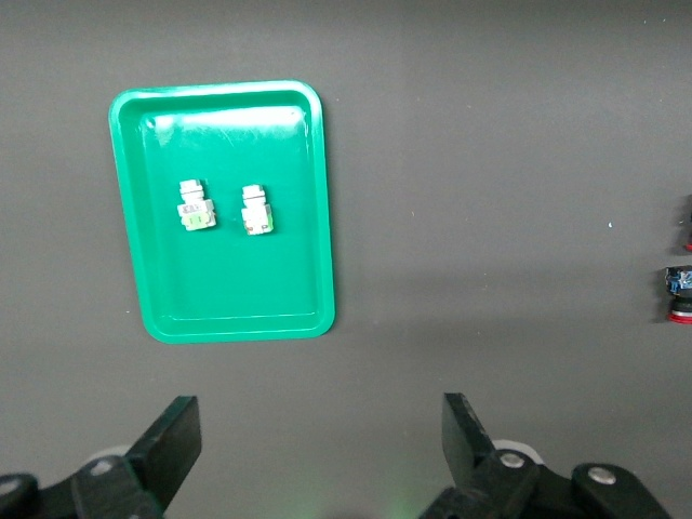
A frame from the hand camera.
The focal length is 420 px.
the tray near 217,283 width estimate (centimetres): 27
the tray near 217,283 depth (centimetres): 59
